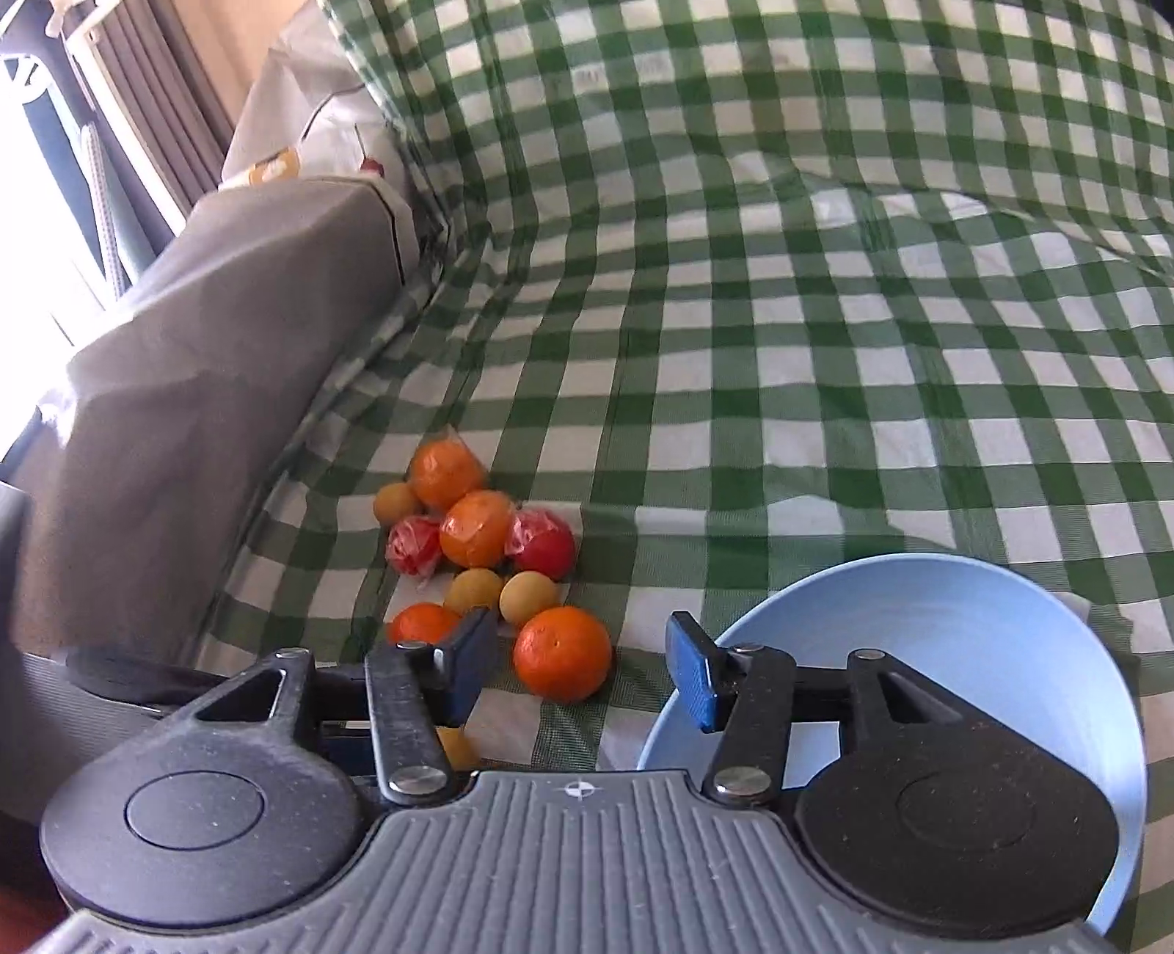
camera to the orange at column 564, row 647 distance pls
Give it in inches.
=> Its depth is about 8.1 inches.
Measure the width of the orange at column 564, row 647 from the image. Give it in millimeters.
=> My estimate is 38 millimeters.
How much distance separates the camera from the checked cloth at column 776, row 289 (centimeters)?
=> Maybe 35.7 centimeters.
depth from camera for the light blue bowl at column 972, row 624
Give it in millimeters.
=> I'd say 176 millimeters.
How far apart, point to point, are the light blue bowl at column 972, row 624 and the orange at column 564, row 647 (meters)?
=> Around 0.167 meters, point to point.
